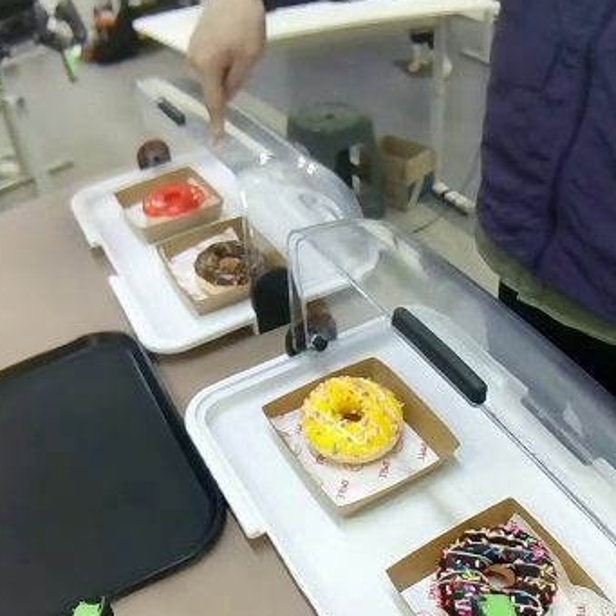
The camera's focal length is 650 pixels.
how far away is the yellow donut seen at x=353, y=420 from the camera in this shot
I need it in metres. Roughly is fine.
approx. 0.60m
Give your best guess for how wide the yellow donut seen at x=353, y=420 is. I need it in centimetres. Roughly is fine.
approx. 9cm
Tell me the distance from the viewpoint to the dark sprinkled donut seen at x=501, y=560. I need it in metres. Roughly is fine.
approx. 0.47m
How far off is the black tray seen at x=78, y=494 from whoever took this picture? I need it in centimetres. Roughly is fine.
approx. 59cm
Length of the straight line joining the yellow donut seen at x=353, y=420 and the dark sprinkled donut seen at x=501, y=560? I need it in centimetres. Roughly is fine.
approx. 20cm
